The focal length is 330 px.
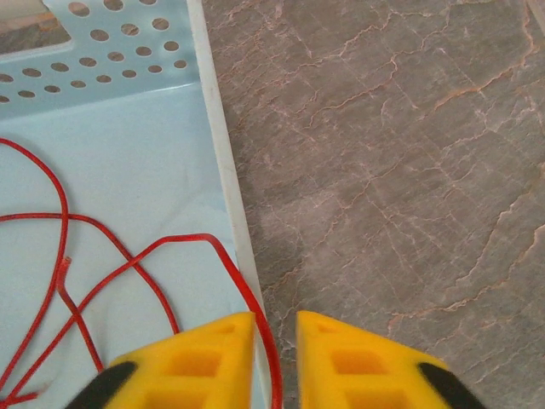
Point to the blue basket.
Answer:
[215,163]

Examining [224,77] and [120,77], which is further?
[224,77]

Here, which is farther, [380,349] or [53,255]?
[53,255]

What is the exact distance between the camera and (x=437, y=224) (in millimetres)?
197

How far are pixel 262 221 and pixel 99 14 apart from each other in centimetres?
12.8

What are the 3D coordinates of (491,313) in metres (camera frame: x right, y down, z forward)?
(0.124, 0.064, 0.189)

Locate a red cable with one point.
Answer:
[192, 238]

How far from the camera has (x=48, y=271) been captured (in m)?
0.19

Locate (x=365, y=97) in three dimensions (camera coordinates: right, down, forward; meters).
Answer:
(0.057, -0.066, 0.209)

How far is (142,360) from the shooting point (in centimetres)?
6.4

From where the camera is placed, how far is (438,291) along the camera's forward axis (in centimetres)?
19.1

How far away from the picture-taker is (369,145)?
20.4cm

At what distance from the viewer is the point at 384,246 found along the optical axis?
195 mm

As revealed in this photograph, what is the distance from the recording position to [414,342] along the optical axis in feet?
0.61

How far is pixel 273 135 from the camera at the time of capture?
20.5cm

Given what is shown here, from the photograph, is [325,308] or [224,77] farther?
[224,77]

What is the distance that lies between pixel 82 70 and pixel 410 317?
0.738 feet

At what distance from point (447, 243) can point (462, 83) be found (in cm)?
10.2

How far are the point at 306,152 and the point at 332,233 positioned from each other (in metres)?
0.05
